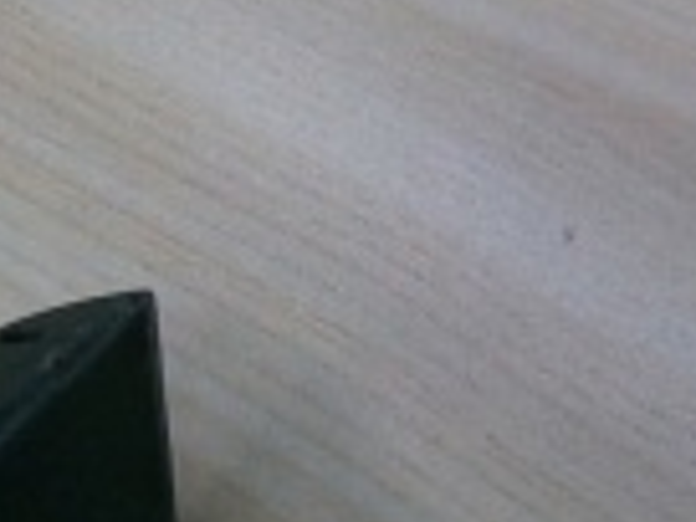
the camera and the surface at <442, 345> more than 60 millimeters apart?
Yes
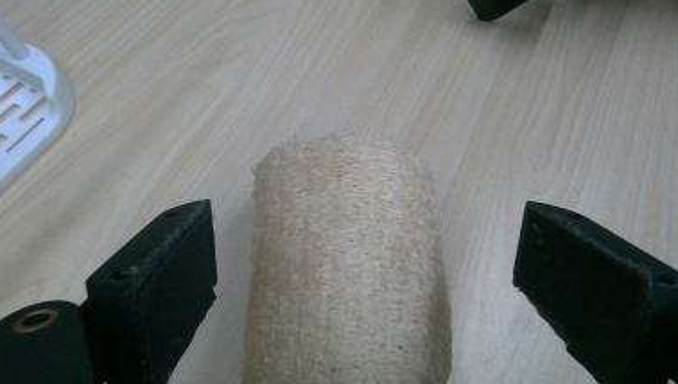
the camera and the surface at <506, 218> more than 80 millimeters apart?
Yes
